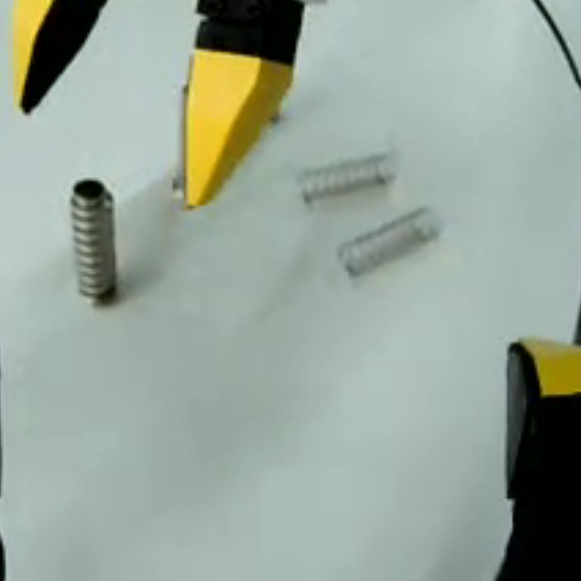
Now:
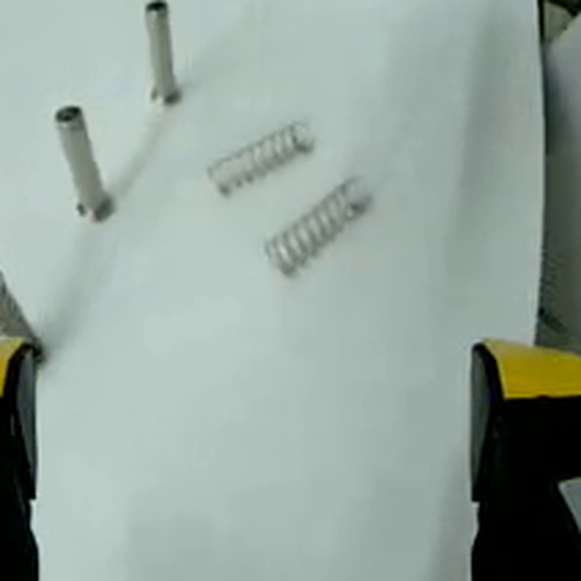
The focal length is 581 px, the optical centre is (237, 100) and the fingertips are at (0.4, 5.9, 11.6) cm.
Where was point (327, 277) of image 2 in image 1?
[391, 288]
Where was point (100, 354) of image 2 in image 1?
[166, 319]
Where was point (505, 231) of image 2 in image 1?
[552, 271]
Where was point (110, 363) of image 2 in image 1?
[174, 330]
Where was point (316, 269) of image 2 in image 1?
[381, 279]
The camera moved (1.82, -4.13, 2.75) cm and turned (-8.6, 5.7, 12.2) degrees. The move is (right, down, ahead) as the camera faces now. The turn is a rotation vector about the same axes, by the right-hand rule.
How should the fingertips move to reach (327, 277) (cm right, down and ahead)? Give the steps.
Same point in image 1: (391, 288)
Lens distortion: noticeable, but triangulation still works here
With the camera's turn undone = (391, 288) rotated by (8.6, -5.7, -12.2) degrees = (352, 165)
Disparity in y = 165 - 277 = -112 px
Pixels from centre = 165 - 100 = 65 px
Depth = (focal length * move down - pixels from centre * move ahead) / disparity = (581 * (-4.13) - 65 * 2.75) / (-112) = (-2399.53 - 178.75) / (-112) = -2578.28 / (-112) = 23.0 cm
Right of the camera ≈ 3.7 cm
Down from the camera ≈ 7.3 cm
From the fingertips = (right, down, depth) - fingertips = (3.7, 7.3, 23.0) - (0.4, 5.9, 11.6) = (3.3, 1.4, 11.4) cm
Between the fingers? no
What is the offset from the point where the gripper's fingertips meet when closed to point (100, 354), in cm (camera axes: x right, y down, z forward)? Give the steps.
Same point in image 1: (166, 319)
Lens distortion: too large to triangulate
Depth by eye ≈ 20.3 cm
Right of the camera ≈ -5.3 cm
Down from the camera ≈ 9.8 cm
From the fingertips = (right, down, depth) - fingertips = (-5.3, 9.8, 20.3) - (0.4, 5.9, 11.6) = (-5.7, 3.9, 8.7) cm
Between the fingers? no
